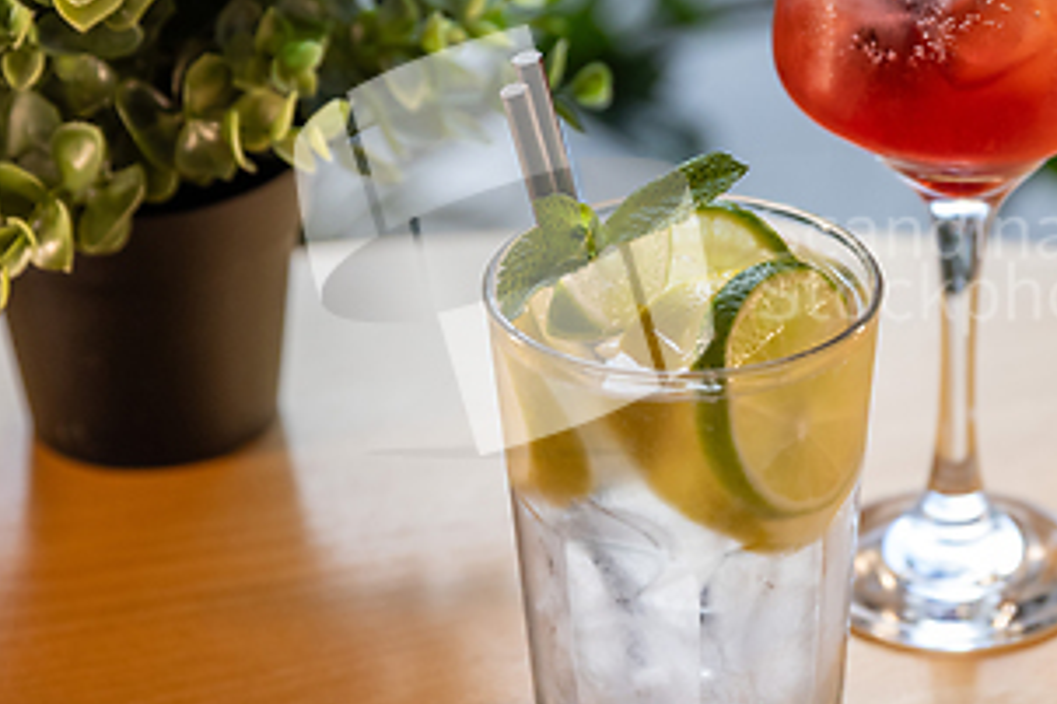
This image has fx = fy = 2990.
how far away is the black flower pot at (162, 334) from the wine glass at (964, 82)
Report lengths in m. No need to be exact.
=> 0.22 m.
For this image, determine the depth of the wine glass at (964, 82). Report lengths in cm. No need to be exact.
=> 69 cm.
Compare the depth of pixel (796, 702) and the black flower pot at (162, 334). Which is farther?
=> The black flower pot at (162, 334).
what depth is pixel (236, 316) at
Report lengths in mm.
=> 767 mm.
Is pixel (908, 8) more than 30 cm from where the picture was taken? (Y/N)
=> Y.
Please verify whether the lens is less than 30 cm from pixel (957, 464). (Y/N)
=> N.
